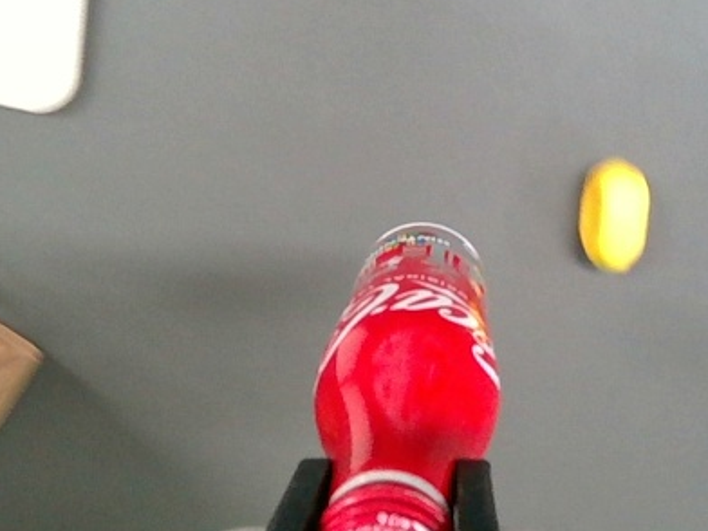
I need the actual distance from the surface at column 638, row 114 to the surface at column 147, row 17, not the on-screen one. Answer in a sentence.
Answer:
The actual distance between the surface at column 638, row 114 and the surface at column 147, row 17 is close to 38.5cm.
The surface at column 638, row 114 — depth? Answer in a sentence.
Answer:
The surface at column 638, row 114 has a depth from the camera of 52.8cm.
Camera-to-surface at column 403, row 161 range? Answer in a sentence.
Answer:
The surface at column 403, row 161 is at a depth of 55.1cm.
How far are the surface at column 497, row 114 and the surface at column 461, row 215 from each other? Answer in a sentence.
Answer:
The straight-line distance between the surface at column 497, row 114 and the surface at column 461, row 215 is 8.5cm.
